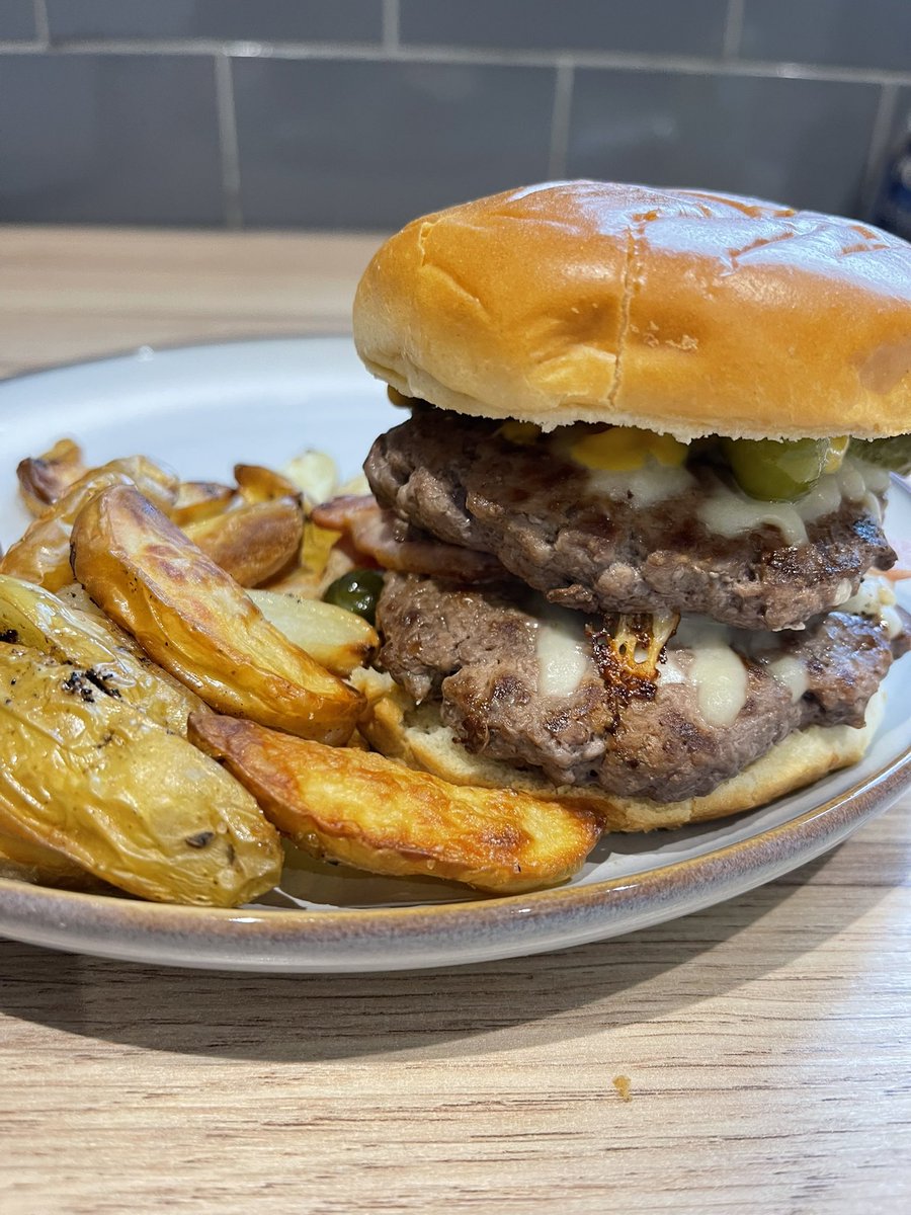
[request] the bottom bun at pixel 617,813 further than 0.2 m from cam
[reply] yes
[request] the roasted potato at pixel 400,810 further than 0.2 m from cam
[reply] yes
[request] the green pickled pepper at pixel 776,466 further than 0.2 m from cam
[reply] yes
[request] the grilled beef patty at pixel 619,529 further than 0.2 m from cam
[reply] yes
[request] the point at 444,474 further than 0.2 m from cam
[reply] yes
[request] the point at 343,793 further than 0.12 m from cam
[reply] yes
